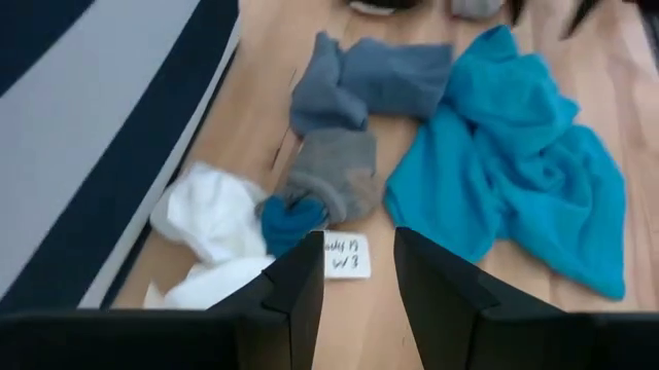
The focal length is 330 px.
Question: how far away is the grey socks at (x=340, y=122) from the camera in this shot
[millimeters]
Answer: Approximately 309 mm

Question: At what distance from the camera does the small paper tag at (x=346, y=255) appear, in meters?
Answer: Approximately 0.266 m

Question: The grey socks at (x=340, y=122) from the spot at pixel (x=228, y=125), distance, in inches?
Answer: Approximately 4.4 in

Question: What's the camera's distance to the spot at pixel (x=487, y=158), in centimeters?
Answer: Approximately 30.2 cm

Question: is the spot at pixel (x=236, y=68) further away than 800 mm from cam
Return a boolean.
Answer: False

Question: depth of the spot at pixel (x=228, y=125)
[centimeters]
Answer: Approximately 32.9 cm

